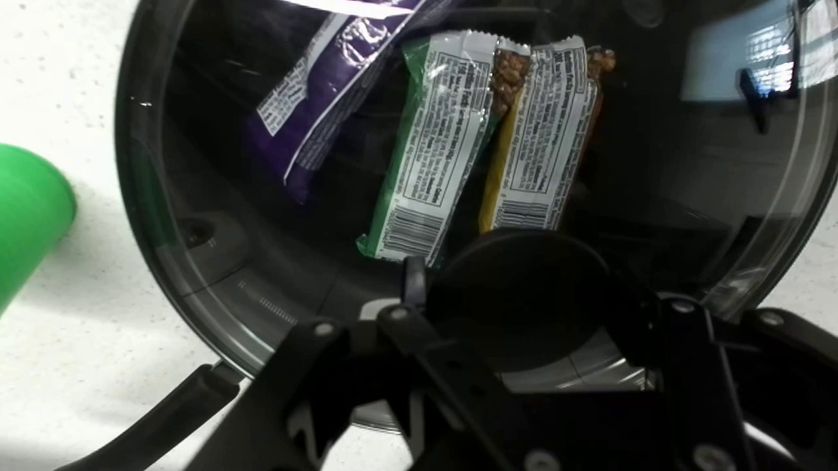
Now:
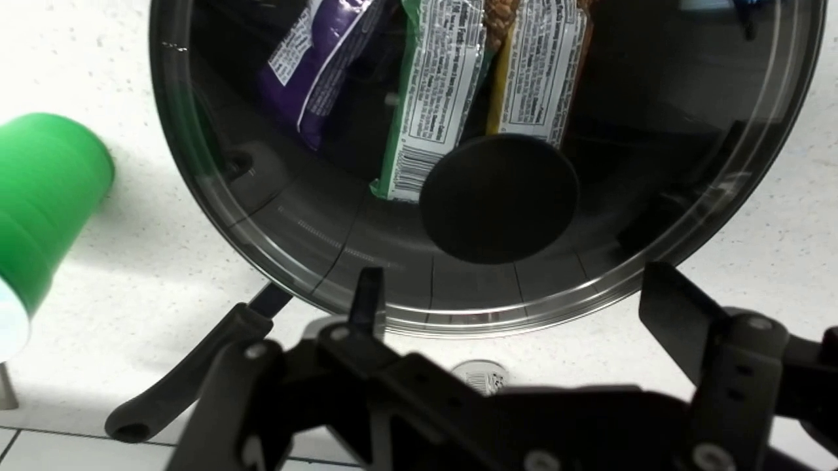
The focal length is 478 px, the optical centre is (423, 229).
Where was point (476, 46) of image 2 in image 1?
[482, 110]
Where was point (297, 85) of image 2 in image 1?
[286, 138]
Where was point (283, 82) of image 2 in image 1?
[271, 132]
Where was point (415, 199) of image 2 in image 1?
[404, 259]
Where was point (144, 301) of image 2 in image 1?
[97, 347]
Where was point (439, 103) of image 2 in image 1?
[438, 166]
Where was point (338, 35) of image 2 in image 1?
[335, 90]
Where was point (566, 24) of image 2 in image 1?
[576, 93]
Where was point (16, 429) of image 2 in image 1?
out of view
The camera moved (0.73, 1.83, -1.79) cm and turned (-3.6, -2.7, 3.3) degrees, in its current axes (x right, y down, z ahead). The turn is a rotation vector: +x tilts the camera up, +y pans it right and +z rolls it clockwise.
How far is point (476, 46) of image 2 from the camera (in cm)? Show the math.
Match in image 1: (482, 110)
Lens distortion: small
Without the rotation = (482, 110) rotated by (3.6, 2.7, -3.3) degrees = (498, 73)
Disparity in y = 73 - 46 = 27 px
Pixels from centre = 73 - 229 = -156 px
Depth = (focal length * move down - pixels from centre * move ahead) / disparity = (478 * 1.83 - (-156) * (-1.79)) / 27 = (874.74 - 279.24) / 27 = 595.5 / 27 = 22.1 cm
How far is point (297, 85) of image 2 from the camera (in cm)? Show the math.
Match in image 1: (286, 138)
Lens distortion: small
Without the rotation = (286, 138) rotated by (3.6, 2.7, -3.3) degrees = (303, 115)
Disparity in y = 115 - 85 = 30 px
Pixels from centre = 115 - 229 = -114 px
Depth = (focal length * move down - pixels from centre * move ahead) / disparity = (478 * 1.83 - (-114) * (-1.79)) / 30 = (874.74 - 204.06) / 30 = 670.68 / 30 = 22.4 cm
